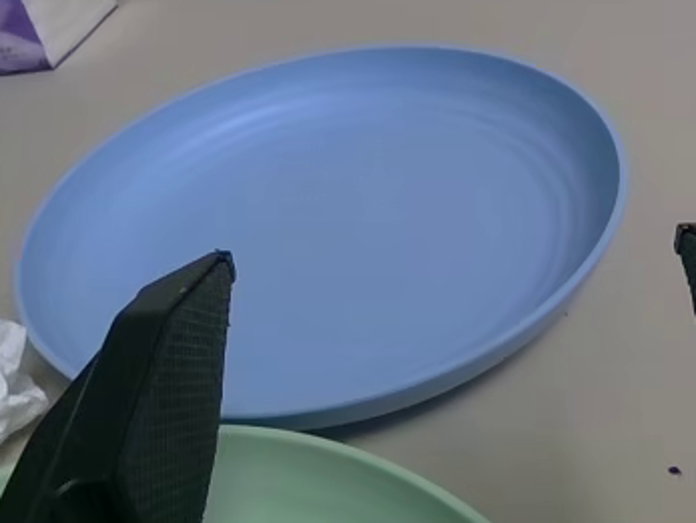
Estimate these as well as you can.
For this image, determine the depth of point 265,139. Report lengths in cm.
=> around 31.8 centimetres
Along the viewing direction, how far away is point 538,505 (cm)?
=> around 17.8 centimetres
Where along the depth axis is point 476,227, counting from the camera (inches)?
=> around 9.9 inches
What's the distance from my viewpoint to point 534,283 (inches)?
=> around 8.9 inches
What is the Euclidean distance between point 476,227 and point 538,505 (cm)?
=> around 10.0 centimetres
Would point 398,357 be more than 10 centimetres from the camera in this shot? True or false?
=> true
